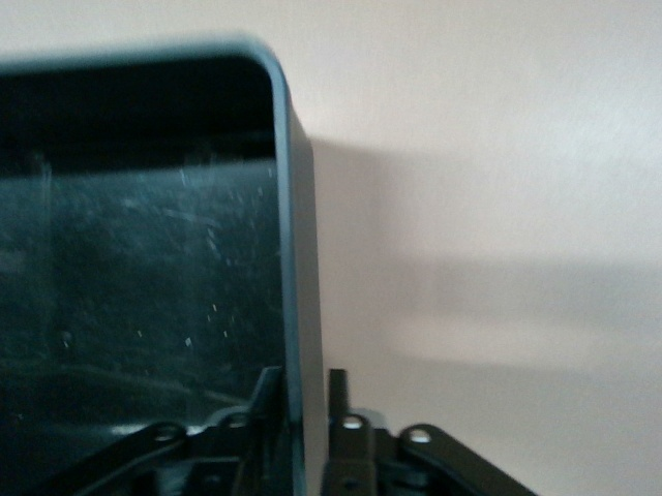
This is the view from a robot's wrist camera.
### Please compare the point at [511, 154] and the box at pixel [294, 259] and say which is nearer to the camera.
The box at pixel [294, 259]

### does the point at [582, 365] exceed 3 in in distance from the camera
Yes

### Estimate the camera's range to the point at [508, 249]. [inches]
About 7.9 in

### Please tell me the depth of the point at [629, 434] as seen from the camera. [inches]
About 8.1 in

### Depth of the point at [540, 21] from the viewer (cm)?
About 18.7 cm

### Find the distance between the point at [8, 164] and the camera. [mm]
About 212 mm

